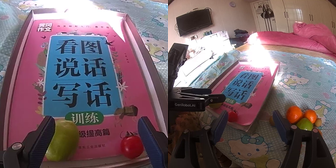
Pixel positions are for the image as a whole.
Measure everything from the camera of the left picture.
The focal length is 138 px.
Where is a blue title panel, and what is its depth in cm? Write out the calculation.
Position in the image: (82, 71)
Edges: (44, 75), (117, 75)
Apparent size = 117 - 44 = 73 px
Actual size ≈ 11.5 cm
Depth = focal length * actual size / apparent size = 138 * 11.5 / 73 = 21.7 cm
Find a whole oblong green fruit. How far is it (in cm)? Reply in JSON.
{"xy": [62, 140], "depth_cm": 12.4}
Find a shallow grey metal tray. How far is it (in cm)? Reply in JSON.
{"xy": [145, 60], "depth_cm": 23.4}
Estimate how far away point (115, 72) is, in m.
0.226
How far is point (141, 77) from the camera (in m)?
0.232
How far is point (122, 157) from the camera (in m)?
0.154
